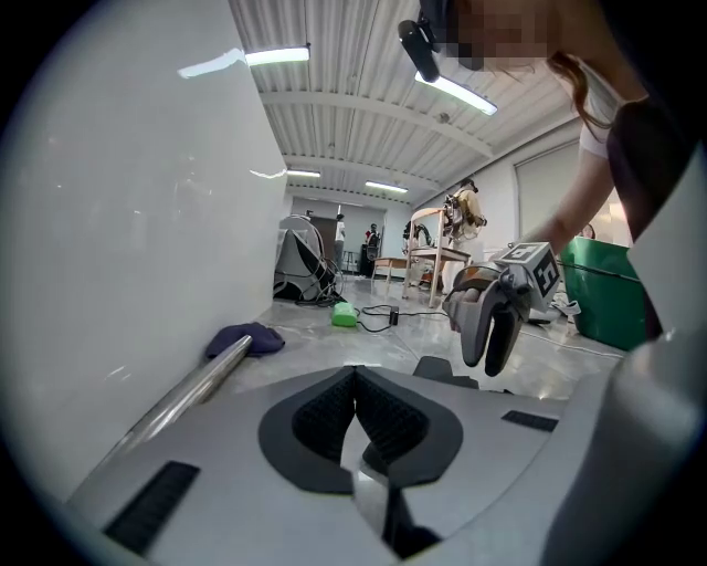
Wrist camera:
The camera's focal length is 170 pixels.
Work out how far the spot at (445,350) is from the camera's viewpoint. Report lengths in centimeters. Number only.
42.3
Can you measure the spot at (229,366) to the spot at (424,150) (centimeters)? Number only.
437.7
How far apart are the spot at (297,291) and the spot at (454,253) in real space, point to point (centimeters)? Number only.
106.4
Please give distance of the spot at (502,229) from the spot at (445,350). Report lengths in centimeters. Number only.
330.8
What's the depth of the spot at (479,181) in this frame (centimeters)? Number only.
276.9
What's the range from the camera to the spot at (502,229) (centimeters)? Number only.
233.4
